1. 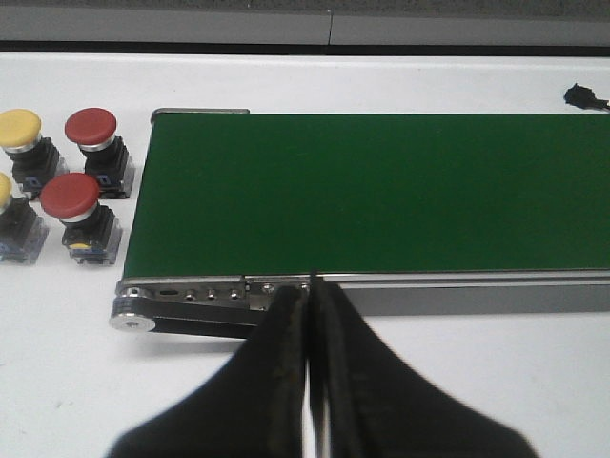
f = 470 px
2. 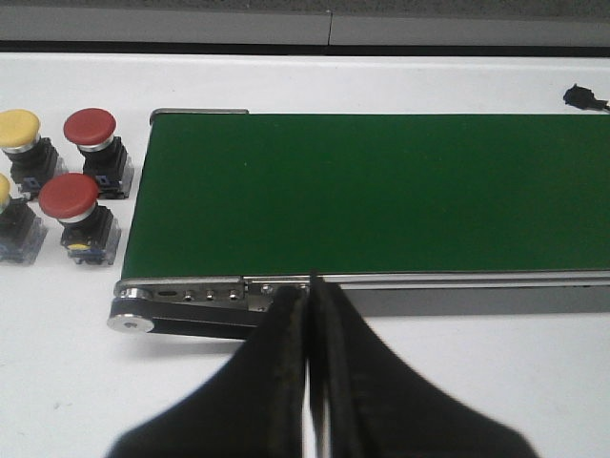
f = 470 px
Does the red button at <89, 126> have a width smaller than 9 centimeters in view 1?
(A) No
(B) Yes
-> B
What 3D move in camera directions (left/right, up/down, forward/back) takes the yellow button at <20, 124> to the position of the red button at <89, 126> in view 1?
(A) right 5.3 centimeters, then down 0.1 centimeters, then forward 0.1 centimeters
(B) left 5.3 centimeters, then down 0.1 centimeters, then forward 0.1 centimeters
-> A
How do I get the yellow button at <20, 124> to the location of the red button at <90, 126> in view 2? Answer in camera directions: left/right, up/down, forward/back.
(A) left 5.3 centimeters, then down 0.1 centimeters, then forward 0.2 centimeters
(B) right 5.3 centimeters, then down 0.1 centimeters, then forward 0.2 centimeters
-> B
